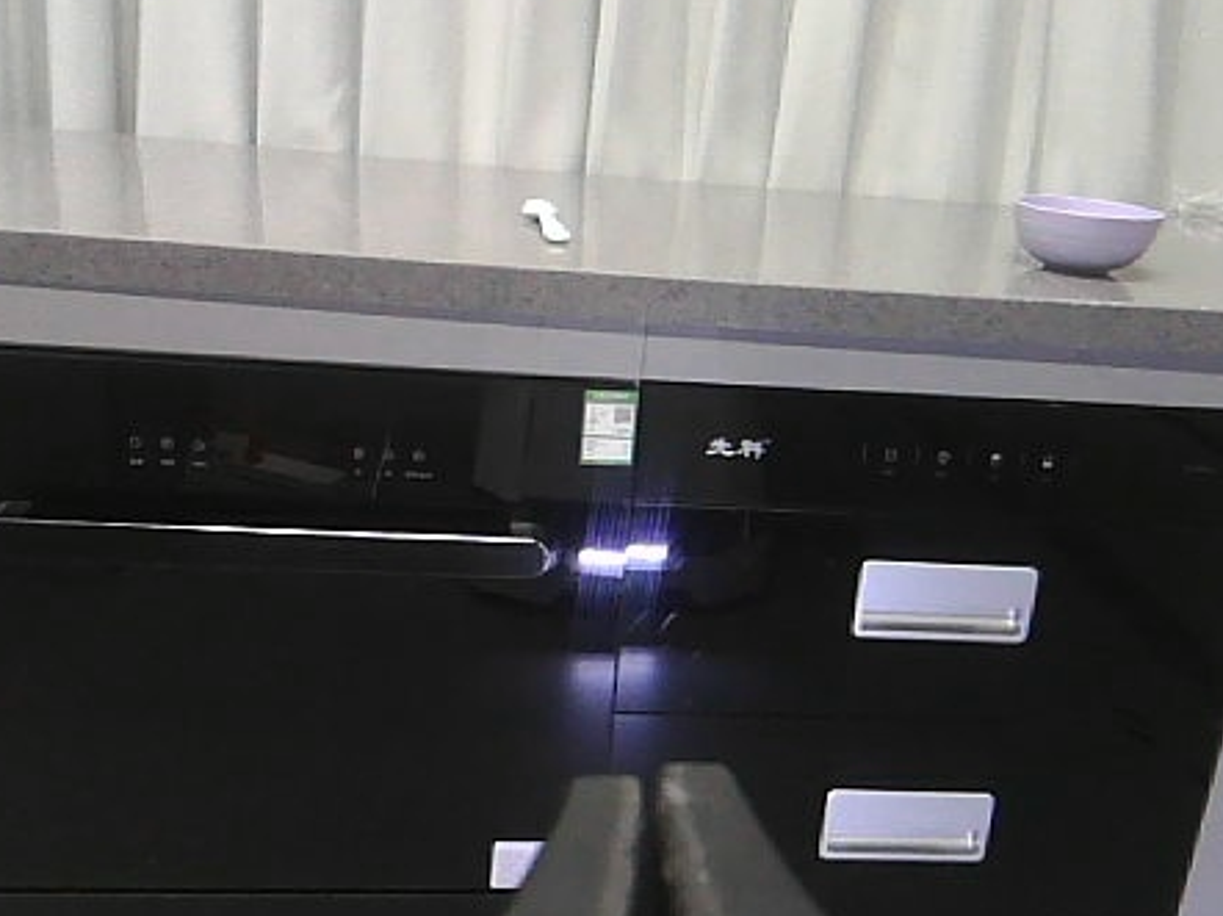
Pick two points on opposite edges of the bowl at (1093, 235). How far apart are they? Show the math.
True size ~ 11.2 cm
Endpoints: (1017, 229), (1149, 241)
Apparent size = sqrt((1149 - 1017)**2 + (241 - 229)**2) = 133 px
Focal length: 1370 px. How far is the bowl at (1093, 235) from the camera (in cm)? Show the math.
Distance = focal length * true size / apparent size = 1370 * 11.2 / 133 = 115.4 cm
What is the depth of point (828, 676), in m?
1.238
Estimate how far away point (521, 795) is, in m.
1.247
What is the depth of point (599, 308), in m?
1.080
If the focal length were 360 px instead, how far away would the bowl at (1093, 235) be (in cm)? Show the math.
Distance = focal length * true size / apparent size = 360 * 11.2 / 133 = 30.3 cm
